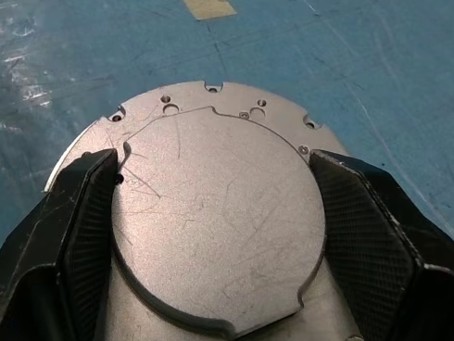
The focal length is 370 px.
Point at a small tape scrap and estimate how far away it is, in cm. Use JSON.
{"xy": [207, 5], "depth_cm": 20.4}
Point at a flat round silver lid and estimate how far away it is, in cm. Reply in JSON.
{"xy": [220, 214], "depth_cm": 8.7}
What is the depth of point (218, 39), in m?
0.187
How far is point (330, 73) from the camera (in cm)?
17.6
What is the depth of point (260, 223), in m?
0.086
